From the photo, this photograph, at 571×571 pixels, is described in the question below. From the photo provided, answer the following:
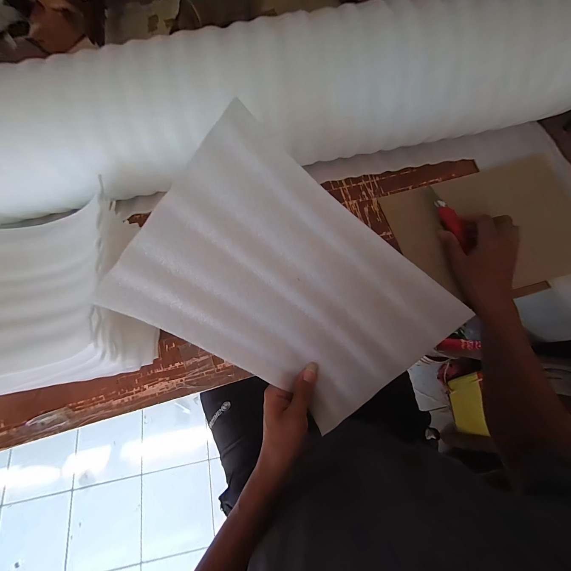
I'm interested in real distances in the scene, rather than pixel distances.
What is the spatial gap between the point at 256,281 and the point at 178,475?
4.564 feet

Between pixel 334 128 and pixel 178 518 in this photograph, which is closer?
pixel 334 128

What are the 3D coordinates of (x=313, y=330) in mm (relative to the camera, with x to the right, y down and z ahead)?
(37, 60, 321)

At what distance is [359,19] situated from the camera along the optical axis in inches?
13.49

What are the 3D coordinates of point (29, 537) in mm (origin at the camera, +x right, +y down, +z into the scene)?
(-1138, 1121, 1082)

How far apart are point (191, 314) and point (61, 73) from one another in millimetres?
383

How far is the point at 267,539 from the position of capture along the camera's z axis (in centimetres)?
26.0

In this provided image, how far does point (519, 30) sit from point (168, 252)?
0.580m

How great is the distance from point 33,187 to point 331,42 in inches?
19.59

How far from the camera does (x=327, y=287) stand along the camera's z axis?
30.5 centimetres

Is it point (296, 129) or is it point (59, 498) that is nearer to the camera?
point (296, 129)

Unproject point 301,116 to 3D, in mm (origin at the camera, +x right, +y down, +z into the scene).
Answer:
(24, -252, 363)

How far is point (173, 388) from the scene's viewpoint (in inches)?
14.98

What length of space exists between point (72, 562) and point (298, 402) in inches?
62.61

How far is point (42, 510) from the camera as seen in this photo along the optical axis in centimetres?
111.2

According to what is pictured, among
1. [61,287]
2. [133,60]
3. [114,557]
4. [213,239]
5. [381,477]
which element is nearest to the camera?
[213,239]

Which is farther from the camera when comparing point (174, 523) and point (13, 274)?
point (174, 523)

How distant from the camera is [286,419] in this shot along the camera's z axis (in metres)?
0.310

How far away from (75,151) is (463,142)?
0.718 m

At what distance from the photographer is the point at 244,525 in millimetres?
284

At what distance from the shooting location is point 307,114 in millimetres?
362

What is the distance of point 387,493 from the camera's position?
1.191ft

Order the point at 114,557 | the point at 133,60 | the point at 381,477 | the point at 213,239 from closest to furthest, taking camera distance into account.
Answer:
1. the point at 213,239
2. the point at 133,60
3. the point at 381,477
4. the point at 114,557
